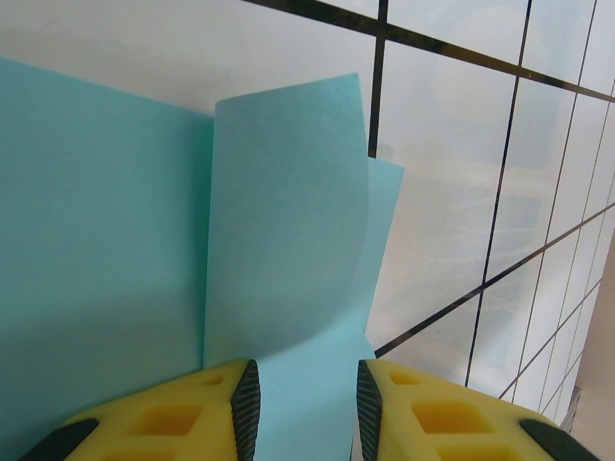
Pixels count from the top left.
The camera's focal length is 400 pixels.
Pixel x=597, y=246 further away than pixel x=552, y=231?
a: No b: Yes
b
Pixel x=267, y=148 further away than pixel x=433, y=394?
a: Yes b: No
a
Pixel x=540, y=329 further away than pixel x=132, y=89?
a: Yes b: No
a
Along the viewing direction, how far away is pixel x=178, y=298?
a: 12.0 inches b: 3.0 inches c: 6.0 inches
b
